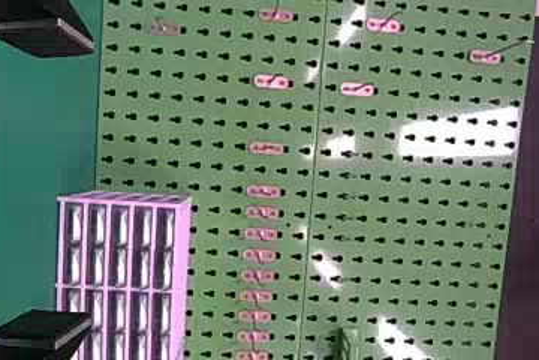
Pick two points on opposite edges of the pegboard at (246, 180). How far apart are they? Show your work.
Actual span ≈ 98.4 cm
Opposite edges: (98, 180), (512, 180)
Span in the image = 512 - 98 = 414 px
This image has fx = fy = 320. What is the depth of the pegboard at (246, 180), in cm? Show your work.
Distance from the camera = focal length · actual span / span in the image = 320 · 98.4 / 414 = 76.1 cm
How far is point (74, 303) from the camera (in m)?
0.59
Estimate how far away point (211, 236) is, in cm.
75.0
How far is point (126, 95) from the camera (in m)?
0.72
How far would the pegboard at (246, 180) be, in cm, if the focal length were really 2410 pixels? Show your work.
Distance from the camera = focal length · actual span / span in the image = 2410 · 98.4 / 414 = 572.8 cm
